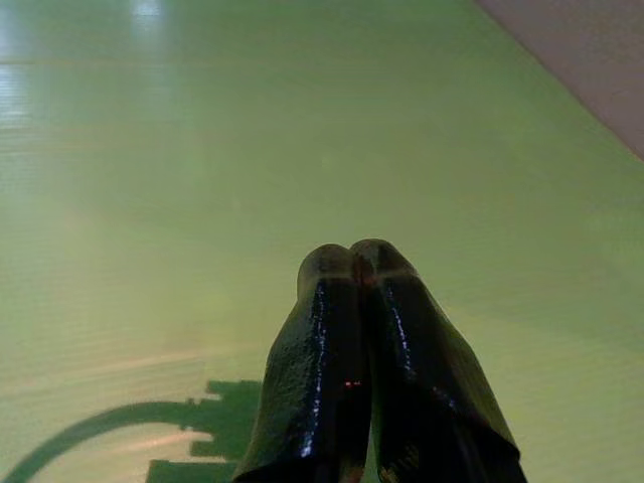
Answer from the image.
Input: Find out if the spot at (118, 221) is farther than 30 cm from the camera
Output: no
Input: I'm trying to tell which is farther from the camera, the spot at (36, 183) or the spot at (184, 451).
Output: spot at (36, 183)
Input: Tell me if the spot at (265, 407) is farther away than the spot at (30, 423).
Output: no
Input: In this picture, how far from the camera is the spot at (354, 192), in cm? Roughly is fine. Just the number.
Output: 17
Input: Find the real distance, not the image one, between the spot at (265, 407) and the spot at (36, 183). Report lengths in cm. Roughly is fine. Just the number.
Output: 14
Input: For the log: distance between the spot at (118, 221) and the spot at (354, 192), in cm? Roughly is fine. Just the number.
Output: 9
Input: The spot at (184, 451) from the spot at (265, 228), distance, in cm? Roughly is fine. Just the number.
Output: 8
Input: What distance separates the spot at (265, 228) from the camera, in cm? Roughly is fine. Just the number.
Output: 15
